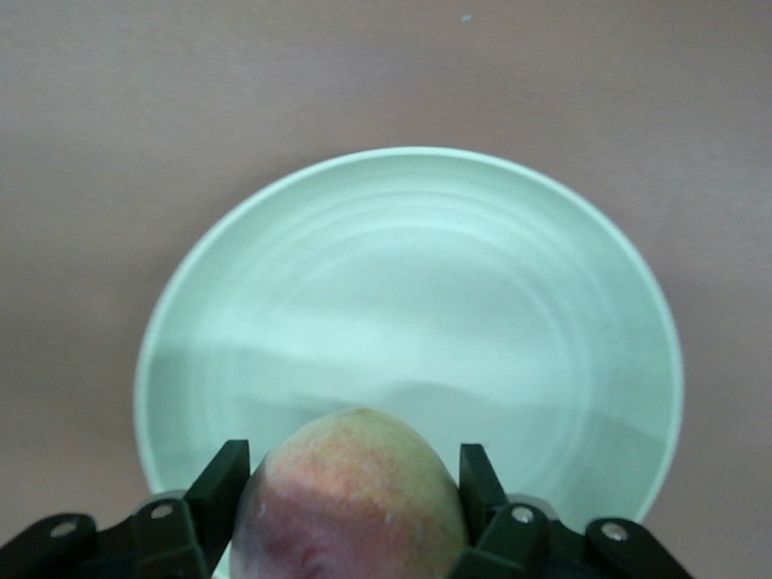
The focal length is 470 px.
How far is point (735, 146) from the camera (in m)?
0.205
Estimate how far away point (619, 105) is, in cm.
19.9
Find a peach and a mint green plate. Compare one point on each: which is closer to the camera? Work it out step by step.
Peach: pixel (355, 499), depth ~ 11.9 cm
Mint green plate: pixel (440, 288), depth ~ 20.9 cm
Compare the depths: 11.9 < 20.9
Closer: peach
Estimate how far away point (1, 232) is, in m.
0.199
